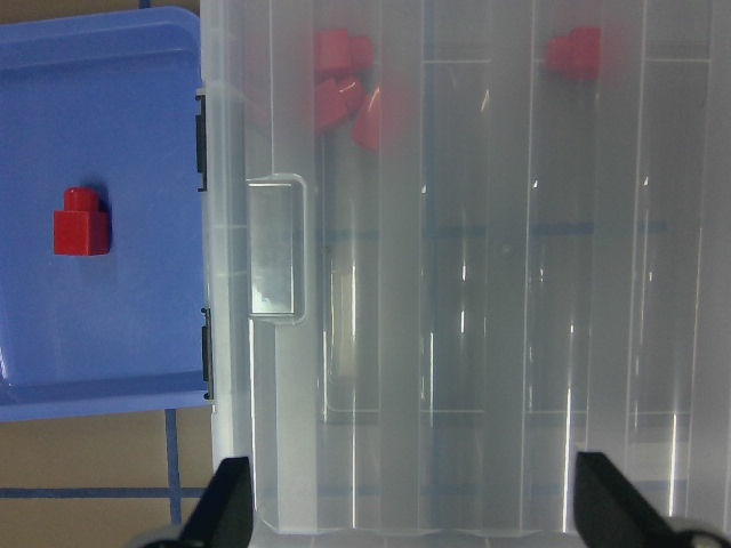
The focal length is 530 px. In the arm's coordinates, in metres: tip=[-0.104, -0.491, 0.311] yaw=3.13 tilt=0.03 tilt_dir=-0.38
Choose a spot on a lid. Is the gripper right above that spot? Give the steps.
Lid: pixel (99, 330)
Going straight down, the gripper lands at: (392, 308)
Error right in the image ≈ -0.261 m
Error up in the image ≈ -0.019 m
Image right, in the arm's axes = (cos(yaw), sin(yaw)) = (cos(3.13), sin(3.13)) = (-1.000, 0.012)
Image up, in the arm's axes = (-sin(yaw), cos(yaw)) = (-0.012, -1.000)
Move = error right * image right + error up * image up = -0.261 * (-1.000, 0.012) + (-0.019) * (-0.012, -1.000) = (0.261, 0.016) m
Target = tip + move = (-0.104, -0.491) + (0.261, 0.016) = (0.157, -0.475) m
Length of the move = sqrt(0.261^2 + 0.016^2) = 0.261 m
Lined up (within 0.02 m)? 0.261 >= 0.02, so no
